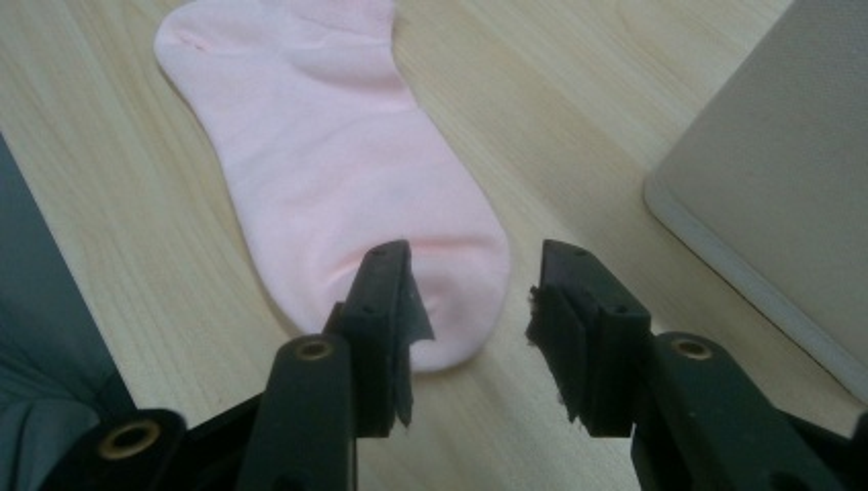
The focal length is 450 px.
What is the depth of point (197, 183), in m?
0.167
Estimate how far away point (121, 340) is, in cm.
14.2
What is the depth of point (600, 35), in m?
0.200
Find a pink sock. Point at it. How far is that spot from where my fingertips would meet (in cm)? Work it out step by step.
Where the fingertips would meet: at (468, 271), depth: about 11.2 cm
Pink sock: at (349, 179), depth: about 16.8 cm
Forward = object depth - fingertip depth = 16.8 - 11.2 = 5.6 cm
Right of the fingertips: about -4.1 cm
Down from the fingertips: about -3.2 cm
Total distance = sqrt(forward^2 + right^2 + down^2) = sqrt(5.6^2 + (-4.1)^2 + (-3.2)^2) = 7.6 cm
